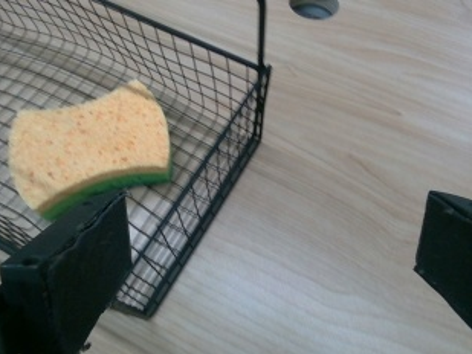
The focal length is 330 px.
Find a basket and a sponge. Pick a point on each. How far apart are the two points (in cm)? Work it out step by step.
Basket: pixel (54, 51), depth ~ 28.7 cm
Sponge: pixel (89, 148), depth ~ 22.0 cm
Gap across the image ~ 11.2 cm
Depth gap = 28.7 - 22.0 = 6.7 cm
Total distance = sqrt(gap across the image**2 + depth gap**2) = sqrt(11.2**2 + 6.7**2) = 13.1 cm
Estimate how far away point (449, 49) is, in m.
0.30
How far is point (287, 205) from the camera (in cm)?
22.7
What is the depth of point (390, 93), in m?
0.28
